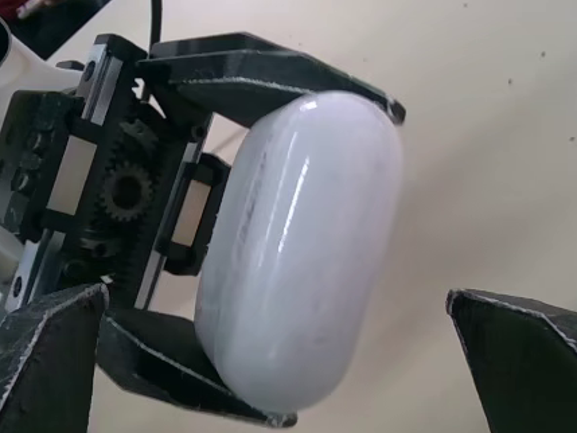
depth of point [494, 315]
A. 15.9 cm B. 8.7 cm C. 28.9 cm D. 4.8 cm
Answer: B. 8.7 cm
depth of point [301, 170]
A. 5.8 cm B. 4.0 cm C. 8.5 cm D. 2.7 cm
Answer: C. 8.5 cm
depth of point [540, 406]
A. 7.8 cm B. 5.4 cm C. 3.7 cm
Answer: A. 7.8 cm
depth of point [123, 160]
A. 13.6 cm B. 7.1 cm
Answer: A. 13.6 cm
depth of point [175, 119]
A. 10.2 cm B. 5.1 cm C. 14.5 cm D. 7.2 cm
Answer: C. 14.5 cm
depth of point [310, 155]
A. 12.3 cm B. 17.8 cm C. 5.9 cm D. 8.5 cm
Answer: D. 8.5 cm
